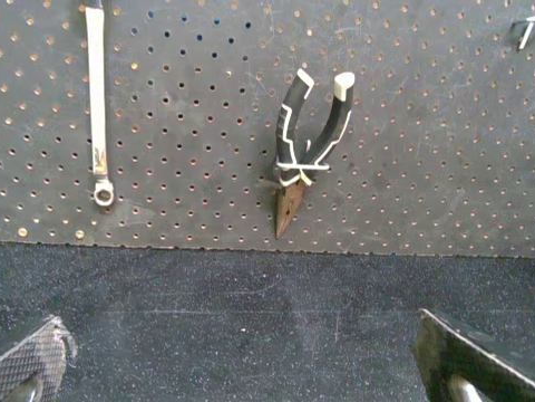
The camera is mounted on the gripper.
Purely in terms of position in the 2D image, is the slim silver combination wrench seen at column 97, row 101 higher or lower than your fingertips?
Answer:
Higher.
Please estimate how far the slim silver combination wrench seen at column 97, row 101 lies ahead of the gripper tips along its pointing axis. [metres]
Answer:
0.236 metres.
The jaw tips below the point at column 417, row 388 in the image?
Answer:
No.
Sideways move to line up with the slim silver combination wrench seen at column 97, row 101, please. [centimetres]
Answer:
Left: 12.9 centimetres.
